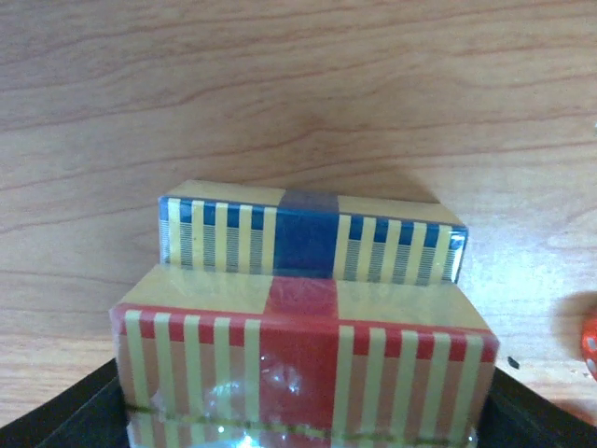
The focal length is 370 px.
Please tell me how long the rectangular blue-and-yellow card box is.

It measures roughly 65 mm.

What's the distance from my viewpoint to the rectangular blue-and-yellow card box?

77 mm.

